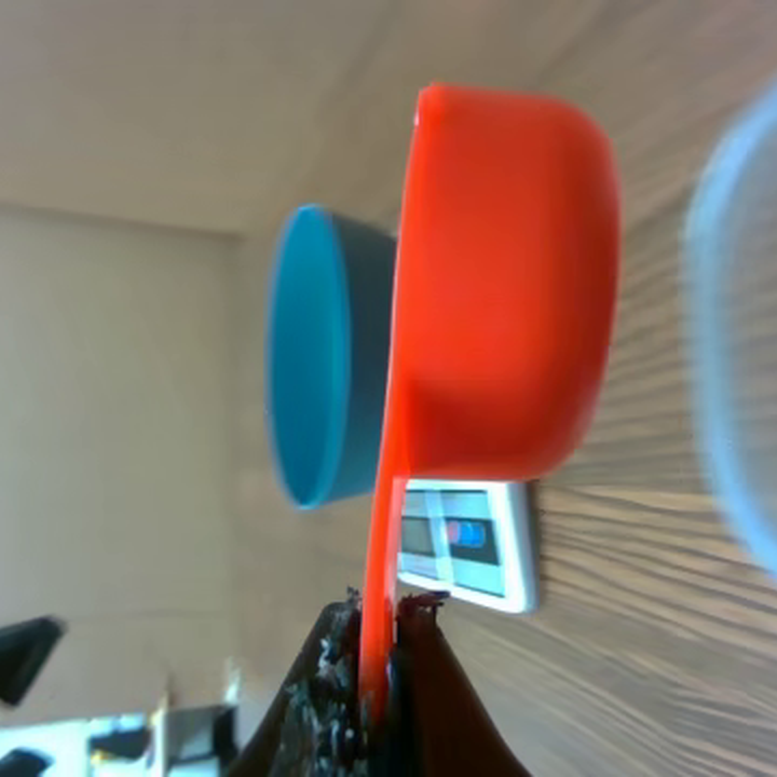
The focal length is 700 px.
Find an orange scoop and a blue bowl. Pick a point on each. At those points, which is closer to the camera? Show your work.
Orange scoop: pixel (503, 294), depth ≈ 9.1 cm
Blue bowl: pixel (311, 428), depth ≈ 45.5 cm
Compare the depths: 9.1 < 45.5
Closer: orange scoop
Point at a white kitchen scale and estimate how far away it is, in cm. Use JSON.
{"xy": [467, 557], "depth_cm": 38.7}
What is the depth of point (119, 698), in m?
1.05
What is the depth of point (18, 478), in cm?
101.1
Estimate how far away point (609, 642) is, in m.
0.30
